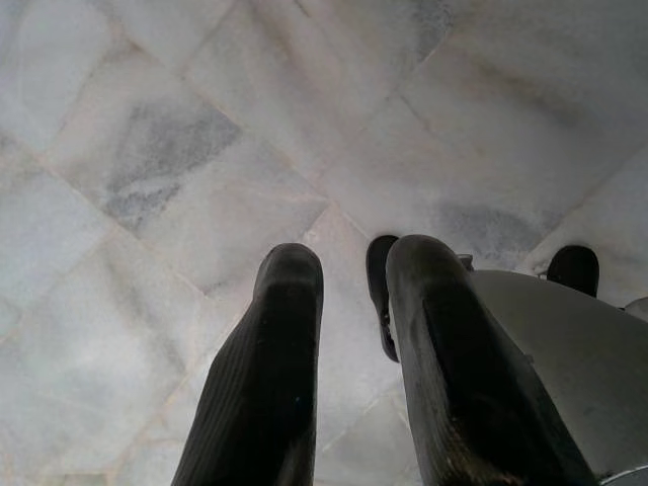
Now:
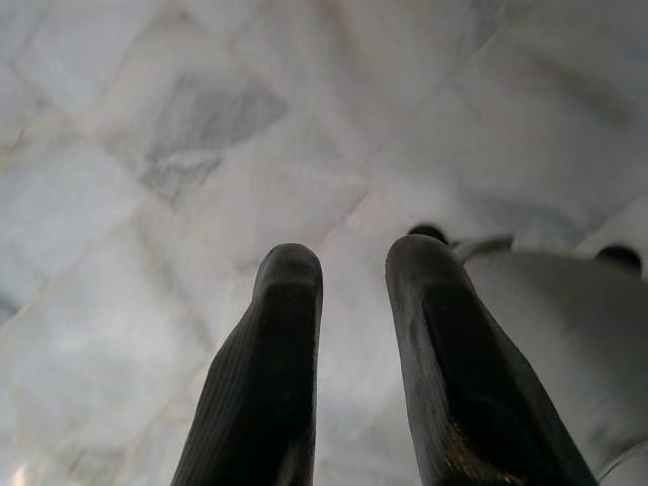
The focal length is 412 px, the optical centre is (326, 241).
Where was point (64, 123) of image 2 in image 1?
[26, 158]
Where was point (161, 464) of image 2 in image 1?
[142, 485]
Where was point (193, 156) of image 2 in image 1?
[153, 183]
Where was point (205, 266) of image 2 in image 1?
[171, 290]
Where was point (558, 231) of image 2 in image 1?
[514, 234]
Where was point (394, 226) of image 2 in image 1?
[351, 239]
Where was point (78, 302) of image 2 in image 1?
[52, 331]
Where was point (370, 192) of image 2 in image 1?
[325, 208]
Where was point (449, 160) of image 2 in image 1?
[401, 171]
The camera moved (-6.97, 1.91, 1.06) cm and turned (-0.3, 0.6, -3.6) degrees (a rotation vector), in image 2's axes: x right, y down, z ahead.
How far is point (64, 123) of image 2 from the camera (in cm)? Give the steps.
Same point in image 1: (26, 158)
Lens distortion: small
Corrected for the turn = (26, 158) rotated by (0.3, -0.6, 3.6) degrees = (25, 136)
Shift in x = 25 - 64 = -39 px
Pixels from centre = 25 - 326 = -301 px
Depth = (focal length * move right - pixels from centre * move ahead) / shift = (412 * (-6.97) - (-301) * 1.06) / (-39) = (-2871.64 - (-319.06)) / (-39) = -2552.58 / (-39) = 65.5 cm
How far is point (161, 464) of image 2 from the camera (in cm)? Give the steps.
Same point in image 1: (142, 485)
Lens distortion: small
Corrected for the turn = (142, 485) rotated by (0.3, -0.6, 3.6) degrees = (122, 471)
Shift in x = 122 - 161 = -39 px
Pixels from centre = 122 - 326 = -204 px
Depth = (focal length * move right - pixels from centre * move ahead) / shift = (412 * (-6.97) - (-204) * 1.06) / (-39) = (-2871.64 - (-216.24)) / (-39) = -2655.4 / (-39) = 68.1 cm
